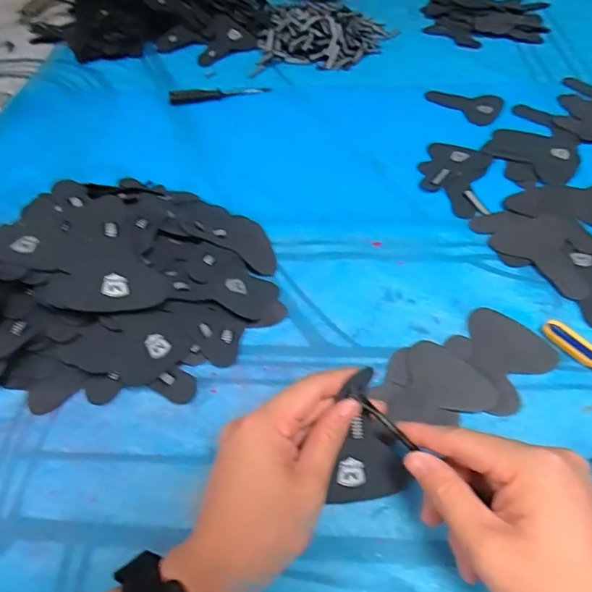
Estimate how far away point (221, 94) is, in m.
0.69
